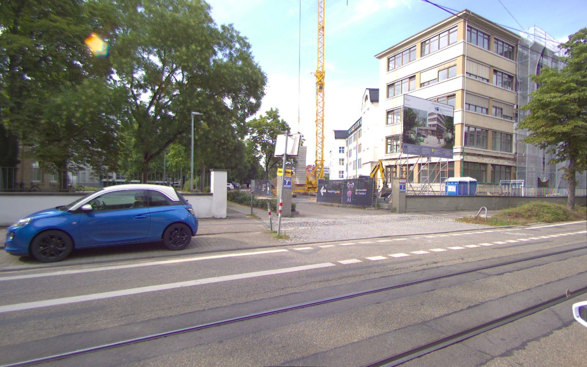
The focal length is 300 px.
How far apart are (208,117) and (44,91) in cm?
830

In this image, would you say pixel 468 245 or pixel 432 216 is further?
pixel 432 216

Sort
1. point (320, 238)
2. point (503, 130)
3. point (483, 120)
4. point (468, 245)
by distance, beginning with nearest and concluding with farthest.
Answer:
point (468, 245), point (320, 238), point (483, 120), point (503, 130)

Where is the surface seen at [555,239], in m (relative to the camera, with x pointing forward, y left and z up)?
(9.00, -7.78, -1.56)

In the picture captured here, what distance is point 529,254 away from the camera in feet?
22.3

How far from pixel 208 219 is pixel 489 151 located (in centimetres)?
3944

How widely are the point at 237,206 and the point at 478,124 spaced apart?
34163 mm

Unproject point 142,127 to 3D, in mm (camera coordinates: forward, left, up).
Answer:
(16788, 8546, 3131)

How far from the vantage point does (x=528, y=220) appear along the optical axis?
15019 mm

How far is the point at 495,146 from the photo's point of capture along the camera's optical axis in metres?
40.1

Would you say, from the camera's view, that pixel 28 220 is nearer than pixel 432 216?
Yes

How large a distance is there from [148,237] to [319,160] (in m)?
36.2

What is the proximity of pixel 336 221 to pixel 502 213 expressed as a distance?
1045cm

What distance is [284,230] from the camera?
9.52 meters

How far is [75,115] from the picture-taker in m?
14.2

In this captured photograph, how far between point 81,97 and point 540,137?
2568 centimetres

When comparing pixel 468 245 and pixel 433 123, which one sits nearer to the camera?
pixel 468 245

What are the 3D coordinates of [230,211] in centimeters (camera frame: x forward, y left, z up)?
(1391, 301, -114)

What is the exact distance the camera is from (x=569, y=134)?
1959 cm

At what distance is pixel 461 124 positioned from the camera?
3541 centimetres

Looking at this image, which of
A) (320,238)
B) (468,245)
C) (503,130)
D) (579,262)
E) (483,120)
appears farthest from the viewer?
(503,130)

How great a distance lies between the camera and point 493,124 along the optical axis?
127ft

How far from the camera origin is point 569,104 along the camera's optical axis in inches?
680
